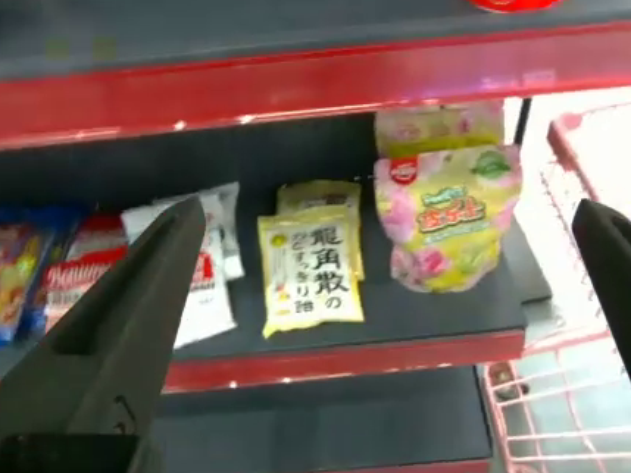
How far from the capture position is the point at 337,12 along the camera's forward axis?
0.307 m

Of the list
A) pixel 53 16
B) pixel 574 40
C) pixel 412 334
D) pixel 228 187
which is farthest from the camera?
pixel 228 187

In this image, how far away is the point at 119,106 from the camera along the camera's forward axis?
12.26 inches

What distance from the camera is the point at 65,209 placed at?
31.64 inches

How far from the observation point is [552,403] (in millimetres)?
999

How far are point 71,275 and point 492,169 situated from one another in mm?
577

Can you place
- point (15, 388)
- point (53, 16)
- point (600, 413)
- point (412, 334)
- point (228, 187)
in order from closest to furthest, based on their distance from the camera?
point (15, 388) → point (53, 16) → point (412, 334) → point (228, 187) → point (600, 413)

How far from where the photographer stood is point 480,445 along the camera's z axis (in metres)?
0.881

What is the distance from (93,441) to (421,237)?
53.6 centimetres

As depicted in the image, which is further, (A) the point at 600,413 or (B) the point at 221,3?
(A) the point at 600,413

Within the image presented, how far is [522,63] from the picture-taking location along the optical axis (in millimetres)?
290

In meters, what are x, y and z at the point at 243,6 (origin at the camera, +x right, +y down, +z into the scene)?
(-0.048, -0.157, 0.331)

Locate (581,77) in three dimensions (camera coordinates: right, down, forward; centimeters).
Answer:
(16.8, -10.1, 29.1)

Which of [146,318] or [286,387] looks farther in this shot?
[286,387]

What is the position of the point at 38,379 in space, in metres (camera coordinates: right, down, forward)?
(-0.039, 0.021, 0.072)

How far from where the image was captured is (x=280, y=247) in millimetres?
689

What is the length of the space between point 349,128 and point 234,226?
229 millimetres

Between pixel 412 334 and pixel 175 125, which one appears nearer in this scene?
pixel 175 125

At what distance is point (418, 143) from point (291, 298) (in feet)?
0.856

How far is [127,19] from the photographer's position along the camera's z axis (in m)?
0.343

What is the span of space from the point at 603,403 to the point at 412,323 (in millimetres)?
659

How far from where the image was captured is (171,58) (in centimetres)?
30.0

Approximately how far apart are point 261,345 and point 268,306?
0.051 meters
